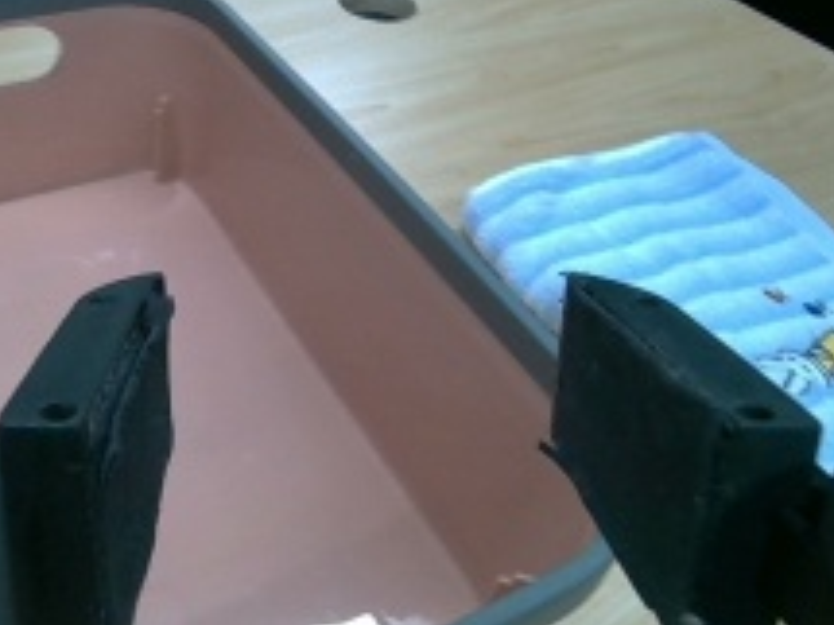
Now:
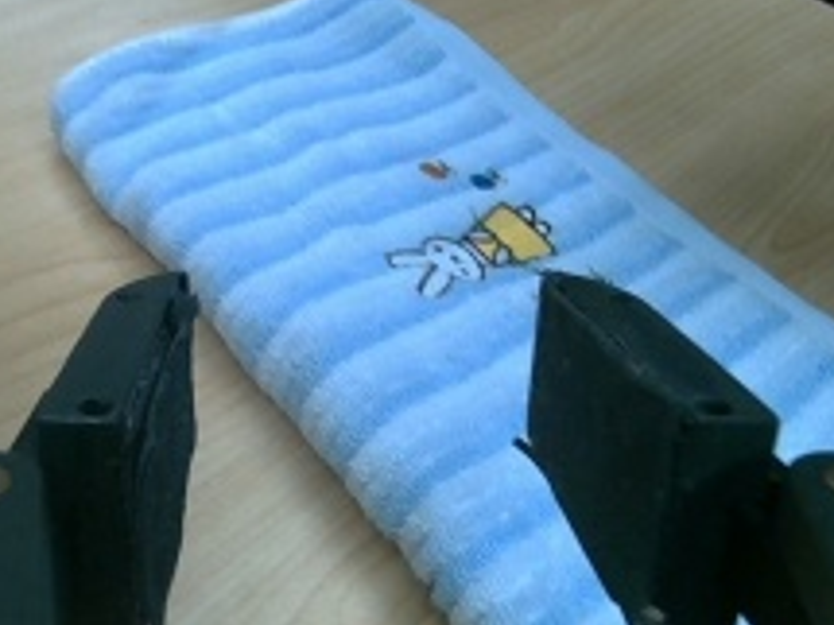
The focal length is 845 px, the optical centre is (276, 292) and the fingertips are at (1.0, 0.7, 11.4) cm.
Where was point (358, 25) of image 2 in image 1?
[695, 169]
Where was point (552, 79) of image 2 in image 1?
out of view
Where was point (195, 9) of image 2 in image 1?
[544, 139]
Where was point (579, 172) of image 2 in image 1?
out of view
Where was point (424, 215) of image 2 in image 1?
[775, 331]
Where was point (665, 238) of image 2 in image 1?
out of view
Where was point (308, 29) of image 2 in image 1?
[654, 168]
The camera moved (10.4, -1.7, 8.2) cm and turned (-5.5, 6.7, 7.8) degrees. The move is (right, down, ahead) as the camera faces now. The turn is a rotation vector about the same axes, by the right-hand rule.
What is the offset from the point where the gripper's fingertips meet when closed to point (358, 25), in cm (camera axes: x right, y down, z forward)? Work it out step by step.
Same point in image 1: (695, 169)
Lens distortion: small
Without the rotation = (695, 169) rotated by (5.5, -6.7, -7.8) degrees = (561, 45)
Disparity in x = 561 - 358 = 203 px
Pixels from centre = 561 - 276 = 285 px
Depth = (focal length × move right - pixels from centre × move ahead) / disparity = (845 × 10.4 - 285 × 8.2) / 203 = (8788 - 2337) / 203 = 6451 / 203 = 31.8 cm
Right of the camera = (x - centre x) × depth / focal length = (358 - 276) × 31.8 / 845 = 3.1 cm
Down from the camera = (y - centre y) × depth / focal length = (25 - 292) × 31.8 / 845 = -10.0 cm
Offset = (right, down, depth) - fingertips = (3.1, -10.0, 31.8) - (1.0, 0.7, 11.4) = (2.1, -10.7, 20.4) cm
Would closing now pinch that exact spot? no
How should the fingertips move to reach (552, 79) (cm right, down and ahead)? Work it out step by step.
Same point in image 1: out of view, so can't triangulate
Depth by eye ≈ 33.0 cm
Right of the camera = (x - centre x) × depth / focal length = (552 - 276) × 33.0 / 845 = 10.8 cm
Down from the camera = (y - centre y) × depth / focal length = (79 - 292) × 33.0 / 845 = -8.3 cm
Offset = (right, down, depth) - fingertips = (10.8, -8.3, 33.0) - (1.0, 0.7, 11.4) = (9.8, -9.0, 21.6) cm
Would closing now pinch that exact spot? no
